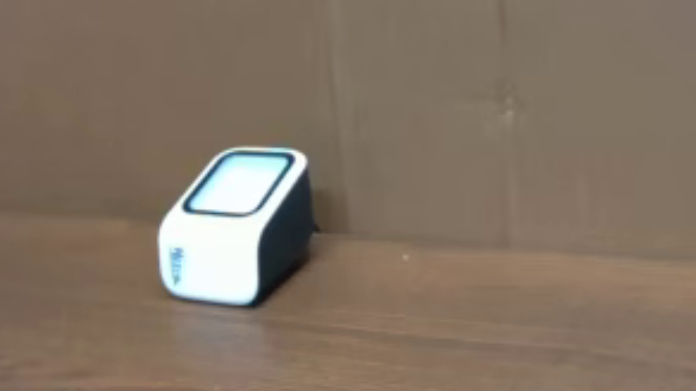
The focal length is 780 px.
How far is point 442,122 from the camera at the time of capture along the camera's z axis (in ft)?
2.110

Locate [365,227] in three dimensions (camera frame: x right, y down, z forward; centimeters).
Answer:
(1.8, 3.0, 70.6)

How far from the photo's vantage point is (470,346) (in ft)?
1.638

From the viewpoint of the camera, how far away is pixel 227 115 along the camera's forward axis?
28.89 inches

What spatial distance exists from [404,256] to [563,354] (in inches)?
8.01

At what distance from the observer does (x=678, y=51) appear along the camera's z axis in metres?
0.549

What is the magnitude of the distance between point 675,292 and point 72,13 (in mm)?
601

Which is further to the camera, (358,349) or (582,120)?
(582,120)

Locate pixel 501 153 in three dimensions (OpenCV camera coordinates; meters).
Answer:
(0.126, -0.033, 0.629)

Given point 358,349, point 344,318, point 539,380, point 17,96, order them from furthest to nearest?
point 17,96 > point 344,318 > point 358,349 > point 539,380

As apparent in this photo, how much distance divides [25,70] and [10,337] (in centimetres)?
34.8

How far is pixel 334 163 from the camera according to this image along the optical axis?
699 mm

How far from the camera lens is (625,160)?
0.588 m

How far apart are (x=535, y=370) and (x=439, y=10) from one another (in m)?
0.297

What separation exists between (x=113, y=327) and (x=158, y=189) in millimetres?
243

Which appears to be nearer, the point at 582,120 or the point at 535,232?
the point at 582,120

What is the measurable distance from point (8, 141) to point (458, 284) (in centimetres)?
55.0

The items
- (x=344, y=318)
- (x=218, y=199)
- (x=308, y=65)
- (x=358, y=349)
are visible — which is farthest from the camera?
(x=308, y=65)

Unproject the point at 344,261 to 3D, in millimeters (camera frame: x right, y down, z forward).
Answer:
(-2, 56, 655)

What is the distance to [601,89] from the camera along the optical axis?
58.0 cm

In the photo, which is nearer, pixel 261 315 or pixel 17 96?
pixel 261 315

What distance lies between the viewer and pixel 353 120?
678 millimetres

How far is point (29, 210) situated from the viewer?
890mm
